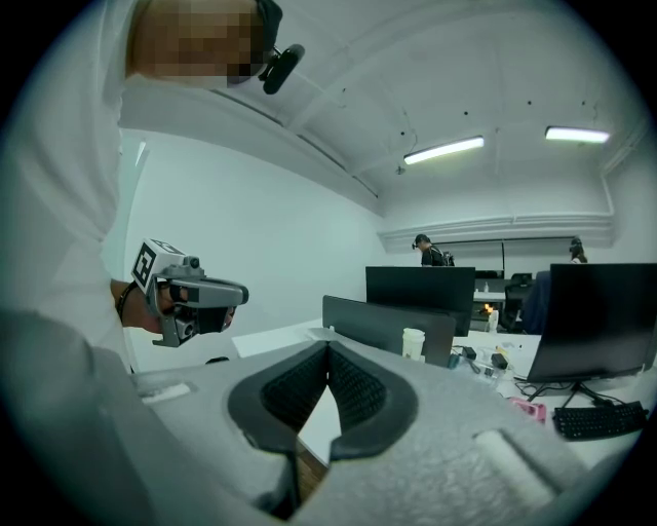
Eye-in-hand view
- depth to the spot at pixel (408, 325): 0.7 m
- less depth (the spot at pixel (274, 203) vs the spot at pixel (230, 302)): the spot at pixel (230, 302)
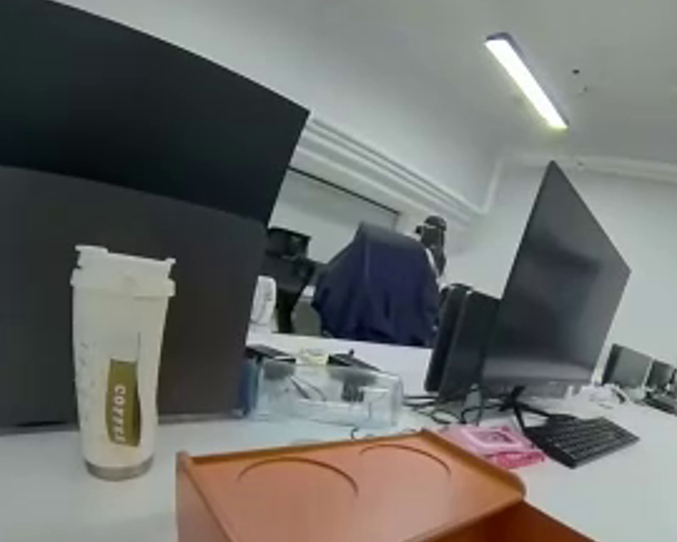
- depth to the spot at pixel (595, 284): 0.7 m
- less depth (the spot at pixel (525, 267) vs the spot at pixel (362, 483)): the spot at pixel (362, 483)
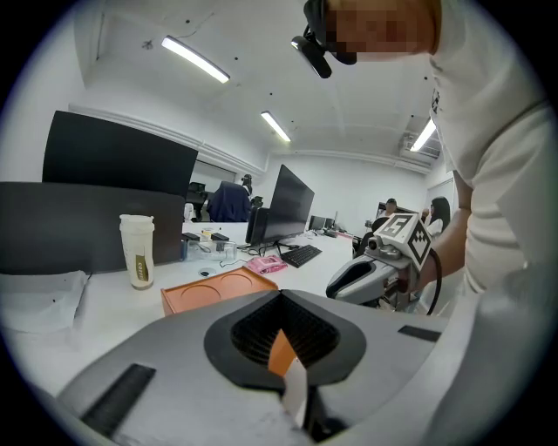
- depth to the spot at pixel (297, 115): 2.8 m
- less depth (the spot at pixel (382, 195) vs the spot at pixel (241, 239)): the spot at pixel (241, 239)
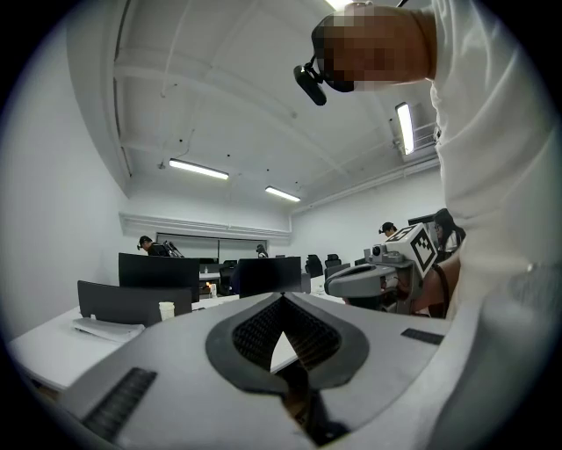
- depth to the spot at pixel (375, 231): 3.0 m
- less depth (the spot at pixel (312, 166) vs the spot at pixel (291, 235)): the spot at pixel (312, 166)
